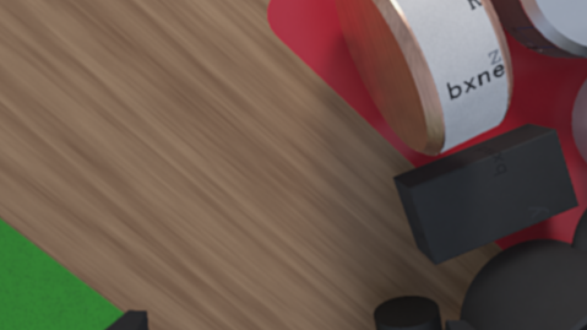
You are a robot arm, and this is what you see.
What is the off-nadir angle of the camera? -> about 13°
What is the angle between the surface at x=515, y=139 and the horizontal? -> about 89°
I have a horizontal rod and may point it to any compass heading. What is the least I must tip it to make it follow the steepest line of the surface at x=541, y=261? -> about 88°
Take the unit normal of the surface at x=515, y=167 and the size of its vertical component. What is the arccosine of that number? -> about 0°
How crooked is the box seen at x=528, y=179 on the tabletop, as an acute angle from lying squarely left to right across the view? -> about 20°
